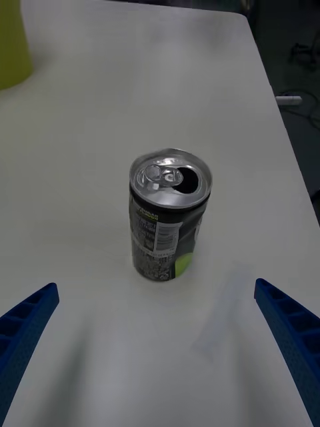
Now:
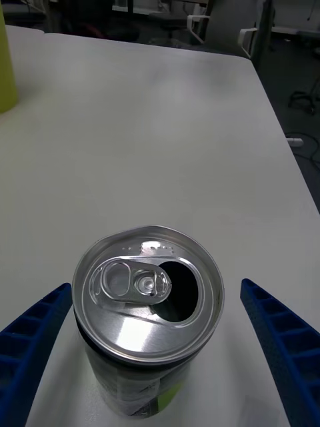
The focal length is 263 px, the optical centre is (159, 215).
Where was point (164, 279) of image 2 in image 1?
[179, 174]
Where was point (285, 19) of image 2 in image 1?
out of view
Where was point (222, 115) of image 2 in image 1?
[217, 75]
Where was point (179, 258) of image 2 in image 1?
[186, 165]
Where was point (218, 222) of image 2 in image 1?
[213, 164]
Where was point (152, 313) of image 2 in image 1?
[173, 190]
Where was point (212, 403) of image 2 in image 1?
[209, 274]
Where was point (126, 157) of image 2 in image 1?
[135, 116]
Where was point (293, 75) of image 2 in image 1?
[294, 25]
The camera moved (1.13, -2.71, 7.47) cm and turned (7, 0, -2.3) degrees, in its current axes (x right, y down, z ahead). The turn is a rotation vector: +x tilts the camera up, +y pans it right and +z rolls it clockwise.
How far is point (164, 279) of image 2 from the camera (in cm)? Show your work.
Same point in image 1: (179, 174)
Lens distortion: small
Corrected for the turn = (179, 174) rotated by (-7, 0, 2.3) degrees = (180, 207)
Parallax in y = 207 - 279 = -72 px
Pixels from centre = 207 - 215 = -8 px
Depth = (focal length × move down - pixels from centre × move ahead) / parallax = (263 × (-2.71) - (-8) × 7.47) / (-72) = (-712.73 - (-59.76)) / (-72) = -652.97 / (-72) = 9.1 cm
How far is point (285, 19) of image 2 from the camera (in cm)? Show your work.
Same point in image 1: out of view, so can't triangulate
Depth by eye ≈ 375.6 cm
